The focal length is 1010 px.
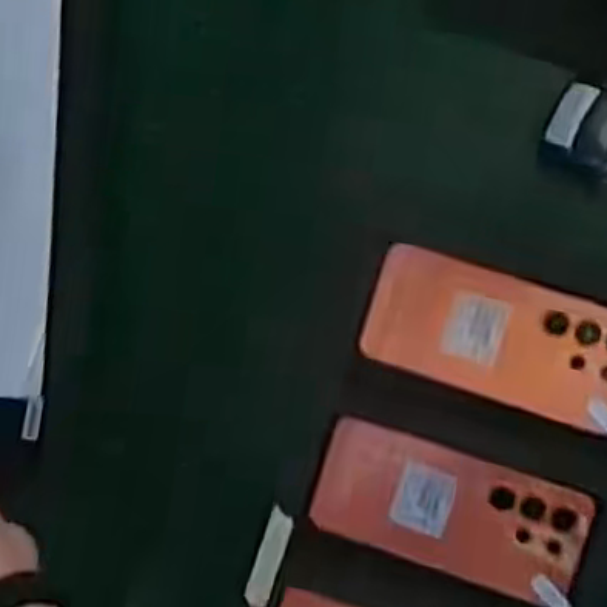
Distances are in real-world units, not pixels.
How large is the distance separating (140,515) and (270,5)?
13.74 inches

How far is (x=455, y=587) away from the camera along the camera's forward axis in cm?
64.6

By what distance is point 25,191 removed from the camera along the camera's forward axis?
27.26 inches

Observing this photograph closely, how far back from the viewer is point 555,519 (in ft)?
2.064

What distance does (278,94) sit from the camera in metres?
0.668

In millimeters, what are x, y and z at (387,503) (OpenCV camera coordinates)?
(53, 126, 642)

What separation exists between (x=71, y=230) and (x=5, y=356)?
10.4 centimetres

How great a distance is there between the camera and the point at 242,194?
2.202 ft

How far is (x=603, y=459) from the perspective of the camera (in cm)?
62.3

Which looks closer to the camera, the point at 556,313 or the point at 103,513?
the point at 556,313

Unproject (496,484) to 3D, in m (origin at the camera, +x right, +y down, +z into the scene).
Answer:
(0.122, 0.114, 0.636)

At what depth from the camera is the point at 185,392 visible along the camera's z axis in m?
0.680

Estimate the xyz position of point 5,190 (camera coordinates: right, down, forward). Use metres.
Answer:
(-0.201, -0.077, 0.683)

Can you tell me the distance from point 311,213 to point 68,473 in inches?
9.43

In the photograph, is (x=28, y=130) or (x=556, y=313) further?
(x=28, y=130)

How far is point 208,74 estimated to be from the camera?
666 mm

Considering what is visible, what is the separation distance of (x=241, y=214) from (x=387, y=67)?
140mm

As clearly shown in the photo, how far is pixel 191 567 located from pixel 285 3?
1.238 ft

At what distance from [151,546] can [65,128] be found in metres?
0.284

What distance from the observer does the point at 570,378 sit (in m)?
0.622
